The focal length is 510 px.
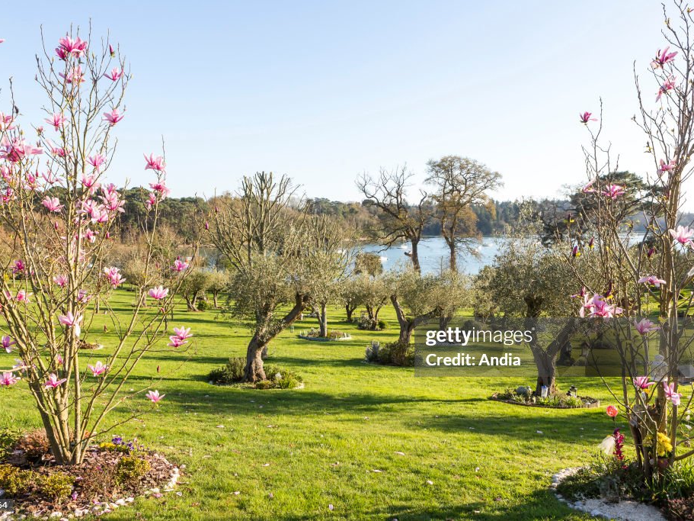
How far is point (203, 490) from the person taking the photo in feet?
22.2

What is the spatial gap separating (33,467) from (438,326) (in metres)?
23.1

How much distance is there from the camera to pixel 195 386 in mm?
14923

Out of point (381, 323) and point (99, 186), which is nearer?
point (99, 186)

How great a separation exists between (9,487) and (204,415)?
17.8 feet

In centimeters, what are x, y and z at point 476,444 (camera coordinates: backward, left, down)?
(-1010, -257, 365)

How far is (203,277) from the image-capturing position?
36.7 meters

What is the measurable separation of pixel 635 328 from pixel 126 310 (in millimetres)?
34303

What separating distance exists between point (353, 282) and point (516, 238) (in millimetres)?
15511

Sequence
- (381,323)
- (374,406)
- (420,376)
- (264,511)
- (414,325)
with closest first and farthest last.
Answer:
(264,511), (374,406), (420,376), (414,325), (381,323)

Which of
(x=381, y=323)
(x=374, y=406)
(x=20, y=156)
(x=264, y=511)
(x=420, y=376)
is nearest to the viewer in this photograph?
(x=20, y=156)

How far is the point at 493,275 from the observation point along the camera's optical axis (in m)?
16.1

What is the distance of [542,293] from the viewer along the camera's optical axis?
47.9ft

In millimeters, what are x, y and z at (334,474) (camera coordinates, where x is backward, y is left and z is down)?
(-7692, 199, 3258)

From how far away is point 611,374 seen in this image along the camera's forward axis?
2121 cm

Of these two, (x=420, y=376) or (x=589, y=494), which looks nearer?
(x=589, y=494)

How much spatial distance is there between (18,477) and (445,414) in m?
9.75

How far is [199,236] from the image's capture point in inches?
234

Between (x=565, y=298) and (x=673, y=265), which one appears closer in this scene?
(x=673, y=265)

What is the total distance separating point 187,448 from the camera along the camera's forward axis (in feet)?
28.1

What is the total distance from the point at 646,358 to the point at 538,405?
9.18 metres

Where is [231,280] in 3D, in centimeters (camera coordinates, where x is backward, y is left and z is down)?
(-1656, 378, 65)

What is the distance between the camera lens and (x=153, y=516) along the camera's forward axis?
19.2 feet
